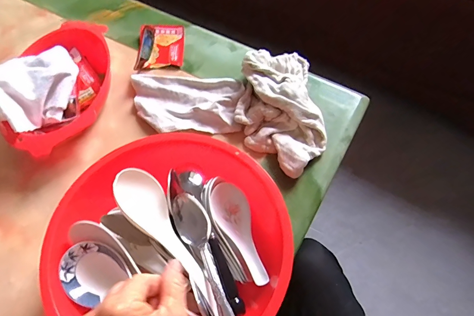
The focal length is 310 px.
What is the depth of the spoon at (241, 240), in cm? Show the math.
Edge pixels: (221, 181), (257, 286)
Physical size parallel to the image plane: about 12.9 cm
Size in pixels = sqrt((257 - 221)^2 + (286 - 181)^2) = 111 px
Distance from the camera = focal length * physical size / size in pixels = 310 * 12.9 / 111 = 36.0 cm
